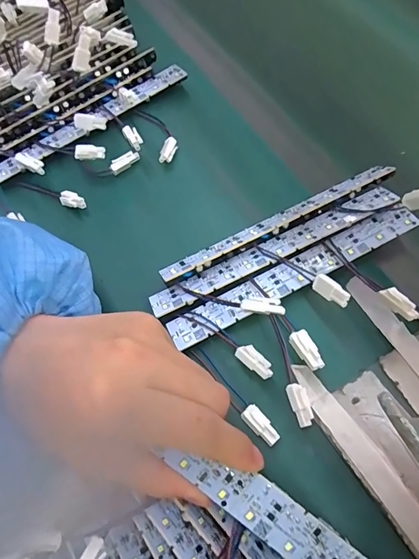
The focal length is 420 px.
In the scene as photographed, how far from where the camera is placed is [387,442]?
0.251m

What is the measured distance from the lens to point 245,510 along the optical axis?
206 mm

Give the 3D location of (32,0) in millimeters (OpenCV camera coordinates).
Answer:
(-153, -241, 372)

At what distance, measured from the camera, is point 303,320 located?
0.286 m

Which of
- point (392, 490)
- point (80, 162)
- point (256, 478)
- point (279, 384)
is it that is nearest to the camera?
point (256, 478)

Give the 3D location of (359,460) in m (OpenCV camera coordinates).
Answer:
(0.088, 0.106, 0.247)

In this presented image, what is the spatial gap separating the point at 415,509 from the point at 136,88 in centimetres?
38.4

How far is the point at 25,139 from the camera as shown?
1.235 ft

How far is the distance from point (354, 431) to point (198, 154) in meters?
0.258

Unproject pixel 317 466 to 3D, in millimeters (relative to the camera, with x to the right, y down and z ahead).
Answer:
(65, 112, 253)

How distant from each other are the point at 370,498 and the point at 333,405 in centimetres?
5.3

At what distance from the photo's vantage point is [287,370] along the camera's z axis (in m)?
0.277

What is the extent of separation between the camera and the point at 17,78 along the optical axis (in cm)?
37.6

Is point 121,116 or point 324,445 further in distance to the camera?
point 121,116

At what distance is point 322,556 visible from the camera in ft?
0.669

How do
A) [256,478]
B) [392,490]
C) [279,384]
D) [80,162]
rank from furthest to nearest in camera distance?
[80,162] → [279,384] → [392,490] → [256,478]

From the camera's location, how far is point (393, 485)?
0.239m

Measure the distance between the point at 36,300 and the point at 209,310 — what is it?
11.0cm

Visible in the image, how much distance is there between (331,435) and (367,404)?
3.0 cm

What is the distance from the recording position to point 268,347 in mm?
284

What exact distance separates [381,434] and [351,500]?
0.135ft

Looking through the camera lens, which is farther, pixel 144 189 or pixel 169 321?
pixel 144 189
